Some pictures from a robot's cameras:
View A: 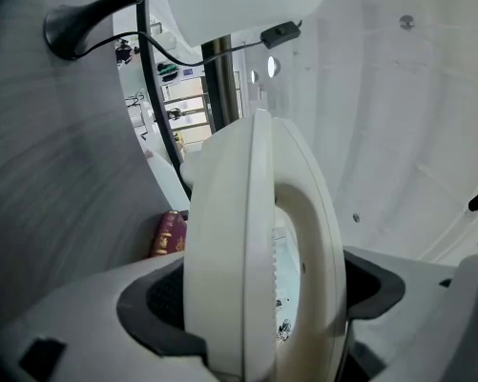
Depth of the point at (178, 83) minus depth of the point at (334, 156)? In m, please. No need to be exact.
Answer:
2.3 m
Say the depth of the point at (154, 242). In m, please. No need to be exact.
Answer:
0.3 m
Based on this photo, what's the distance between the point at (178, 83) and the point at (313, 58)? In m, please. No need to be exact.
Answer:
5.9 m
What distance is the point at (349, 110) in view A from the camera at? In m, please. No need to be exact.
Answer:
2.4 m
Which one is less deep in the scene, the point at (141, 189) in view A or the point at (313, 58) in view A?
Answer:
the point at (141, 189) in view A
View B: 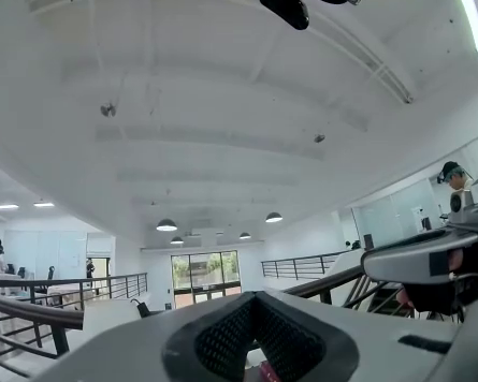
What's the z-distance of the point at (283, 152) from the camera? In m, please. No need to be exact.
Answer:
4.0 m
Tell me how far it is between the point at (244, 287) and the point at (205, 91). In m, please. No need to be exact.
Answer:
7.8 m
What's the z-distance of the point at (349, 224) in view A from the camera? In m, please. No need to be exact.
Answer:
3.2 m
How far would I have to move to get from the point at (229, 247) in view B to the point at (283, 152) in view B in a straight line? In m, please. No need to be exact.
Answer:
5.4 m
